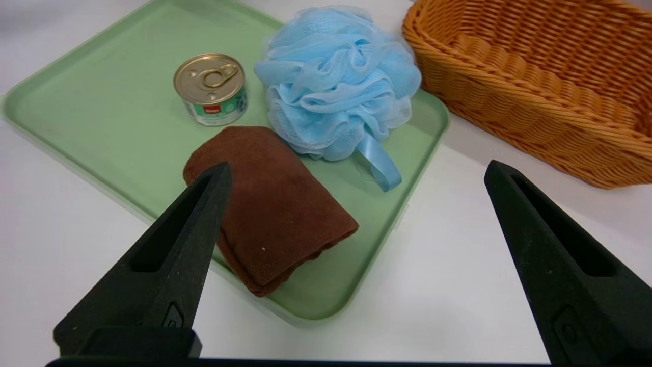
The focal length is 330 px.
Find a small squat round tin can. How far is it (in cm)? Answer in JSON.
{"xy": [209, 77], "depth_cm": 31.3}
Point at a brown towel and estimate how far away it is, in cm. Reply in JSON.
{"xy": [286, 220], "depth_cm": 22.6}
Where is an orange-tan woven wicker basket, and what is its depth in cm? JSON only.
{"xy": [535, 65], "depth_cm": 39.3}
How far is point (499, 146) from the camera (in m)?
0.344
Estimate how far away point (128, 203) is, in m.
0.279
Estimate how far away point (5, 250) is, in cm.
25.9
